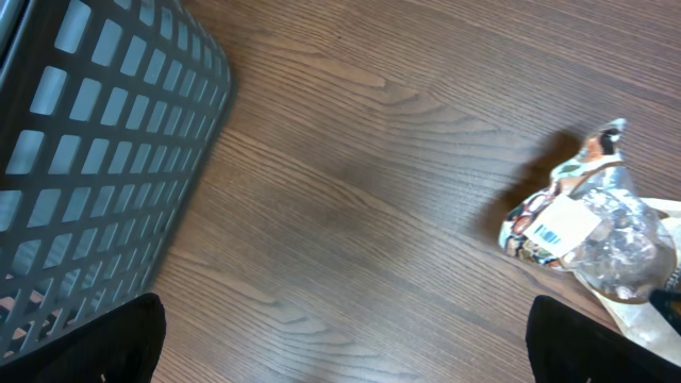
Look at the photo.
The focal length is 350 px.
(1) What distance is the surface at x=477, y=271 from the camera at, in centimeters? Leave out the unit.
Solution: 37.4
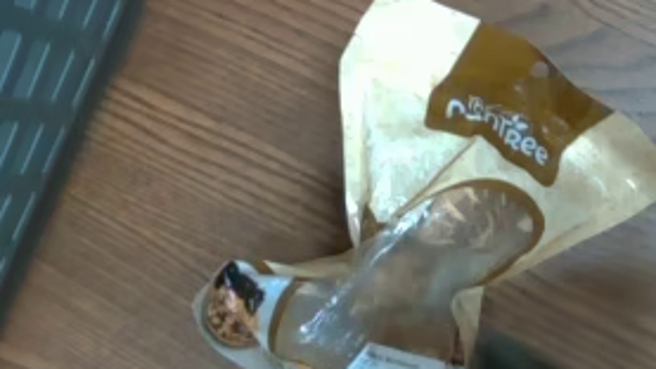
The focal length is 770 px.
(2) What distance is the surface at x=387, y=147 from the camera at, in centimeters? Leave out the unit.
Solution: 32.5
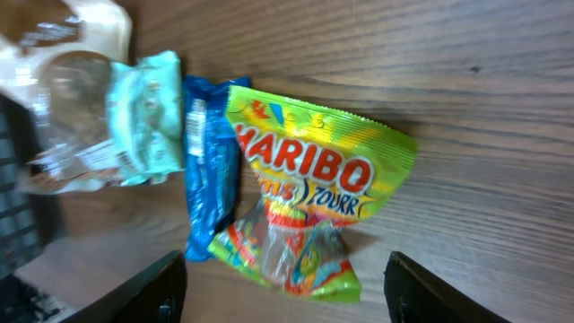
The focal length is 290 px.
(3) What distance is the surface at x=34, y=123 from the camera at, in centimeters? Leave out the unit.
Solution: 43.4
